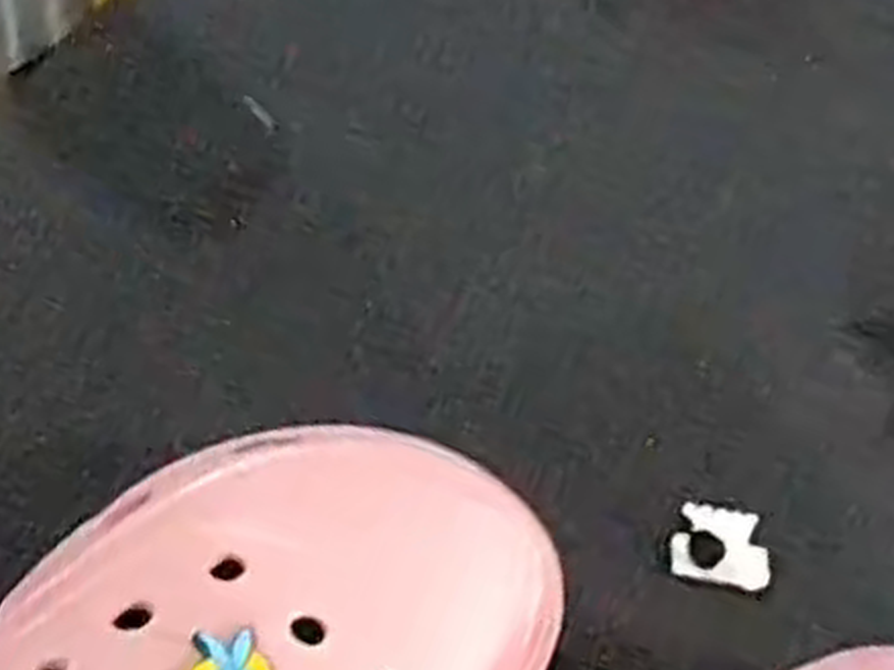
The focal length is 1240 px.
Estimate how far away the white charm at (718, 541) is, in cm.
37.0
